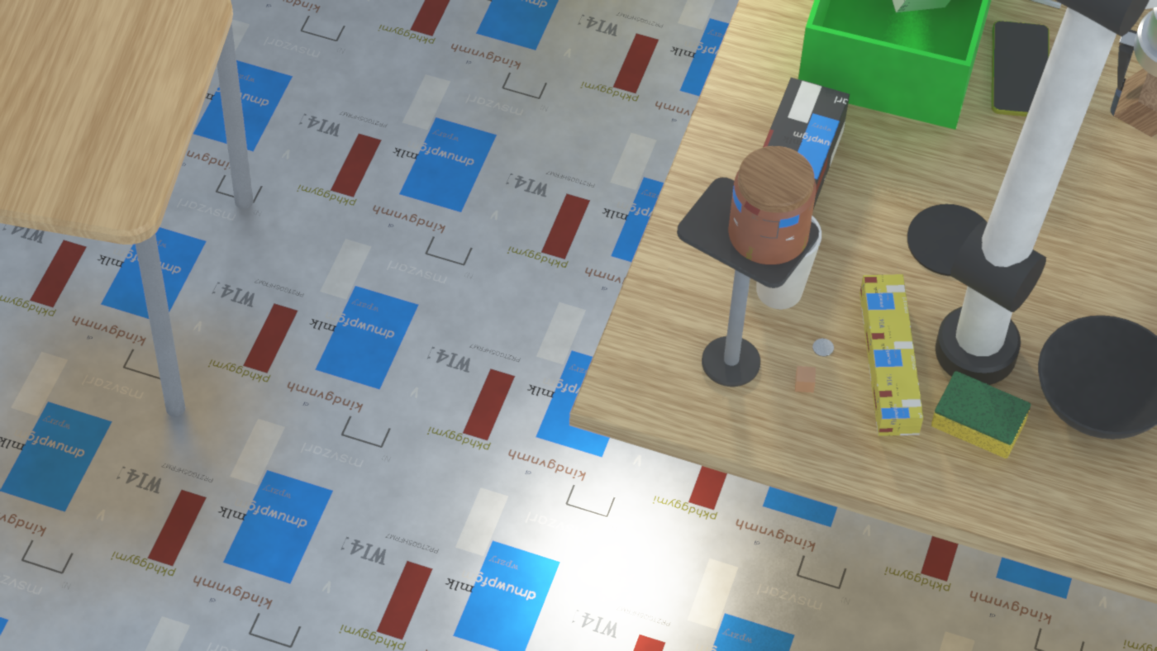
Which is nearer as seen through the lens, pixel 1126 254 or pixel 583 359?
pixel 1126 254

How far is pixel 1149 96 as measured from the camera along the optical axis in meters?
3.17

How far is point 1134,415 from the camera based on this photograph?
3079 millimetres

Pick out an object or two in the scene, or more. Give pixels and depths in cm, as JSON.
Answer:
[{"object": "coaster", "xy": [940, 235], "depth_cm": 321.7}, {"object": "coin", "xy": [823, 347], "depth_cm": 312.6}]

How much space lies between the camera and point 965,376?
10.068 ft

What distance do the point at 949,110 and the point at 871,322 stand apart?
0.34 metres

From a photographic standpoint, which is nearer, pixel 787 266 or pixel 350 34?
pixel 787 266

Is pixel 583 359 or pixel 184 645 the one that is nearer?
pixel 184 645

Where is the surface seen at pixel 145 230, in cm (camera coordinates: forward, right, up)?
(353.7, -56.1, 12.3)

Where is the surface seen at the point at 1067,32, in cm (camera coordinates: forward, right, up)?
(274.0, 49.1, 29.4)

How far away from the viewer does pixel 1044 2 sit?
342.6 cm

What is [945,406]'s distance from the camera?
9.992ft

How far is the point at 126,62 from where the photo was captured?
3.69 metres

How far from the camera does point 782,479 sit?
3034mm

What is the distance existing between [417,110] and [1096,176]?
1.31 metres

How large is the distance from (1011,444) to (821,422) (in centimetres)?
21.2

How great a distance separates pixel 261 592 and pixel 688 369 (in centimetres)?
91.6

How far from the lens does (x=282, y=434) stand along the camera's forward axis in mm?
3902
